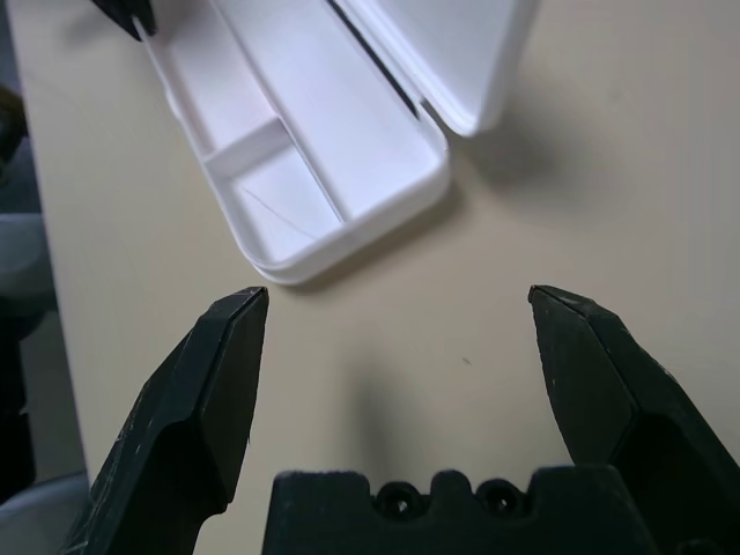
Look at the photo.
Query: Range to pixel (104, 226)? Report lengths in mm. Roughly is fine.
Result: 208 millimeters or so.
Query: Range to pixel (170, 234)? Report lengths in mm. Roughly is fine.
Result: 200 millimeters or so.
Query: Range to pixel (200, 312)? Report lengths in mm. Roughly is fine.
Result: 183 millimeters or so.
